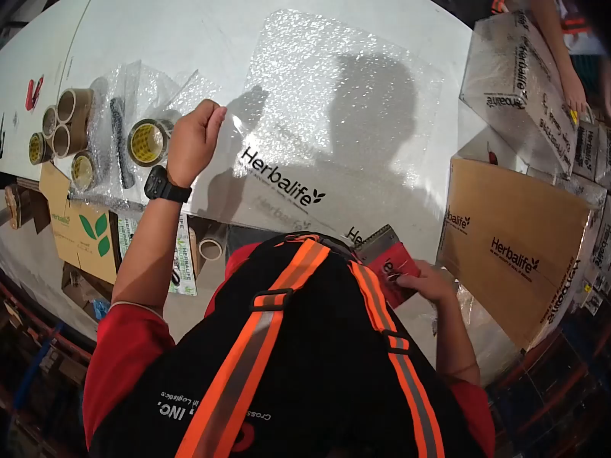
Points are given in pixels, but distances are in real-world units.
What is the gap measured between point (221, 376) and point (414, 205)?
55.4 cm

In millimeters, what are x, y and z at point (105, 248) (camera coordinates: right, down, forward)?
(-793, 74, 680)

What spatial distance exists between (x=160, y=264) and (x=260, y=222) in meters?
0.274

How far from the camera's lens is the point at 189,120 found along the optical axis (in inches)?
9.49

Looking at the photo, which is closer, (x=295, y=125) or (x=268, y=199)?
(x=295, y=125)

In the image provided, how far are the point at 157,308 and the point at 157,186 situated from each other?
0.638ft

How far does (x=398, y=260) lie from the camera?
0.384m

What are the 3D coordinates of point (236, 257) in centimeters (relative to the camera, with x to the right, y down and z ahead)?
(-14.8, 6.3, 49.0)

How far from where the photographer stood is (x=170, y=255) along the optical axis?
11.84 inches

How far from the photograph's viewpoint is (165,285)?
30.7 cm

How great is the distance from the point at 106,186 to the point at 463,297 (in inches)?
53.66

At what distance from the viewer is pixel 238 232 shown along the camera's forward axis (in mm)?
541

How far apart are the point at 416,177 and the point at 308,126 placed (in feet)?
0.939

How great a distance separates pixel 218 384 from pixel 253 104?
0.473m

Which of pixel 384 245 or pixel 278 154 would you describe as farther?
pixel 278 154

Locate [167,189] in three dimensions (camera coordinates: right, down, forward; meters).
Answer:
(-0.174, -0.051, 0.258)

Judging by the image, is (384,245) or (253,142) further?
(253,142)

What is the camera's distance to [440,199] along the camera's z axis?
1.823ft

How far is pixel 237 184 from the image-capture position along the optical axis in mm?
494

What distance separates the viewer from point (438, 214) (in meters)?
0.573

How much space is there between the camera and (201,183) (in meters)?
0.485
